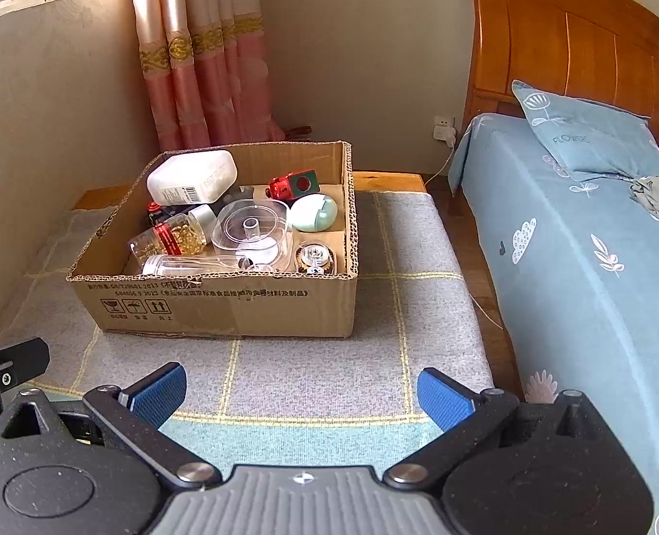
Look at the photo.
### When you look at this picture and think about how far things are from the camera, which would you say is nearer, the blue bed seen at (595, 263) or the mint egg-shaped case seen at (313, 212)?
the mint egg-shaped case

### How far is the point at (351, 278) from me, looking through this camera, in metres?
0.260 m

### I need to know: is the point at (210, 174) nearer the camera than the point at (419, 245) is? Write 1 for yes and 0 for no.
1

### From the camera, how far is the point at (397, 53), in metres?
1.161 m

### Judge whether the point at (43, 485) lies more than 0.02 m away from the camera. Write 1 for yes and 0 for no.
1

### For this image, determine the depth of the point at (257, 184). Answer in metres.
0.479 m

### For the log: distance between the point at (209, 265) and the mint egg-shaped case seen at (313, 212), in metres?
0.133 m

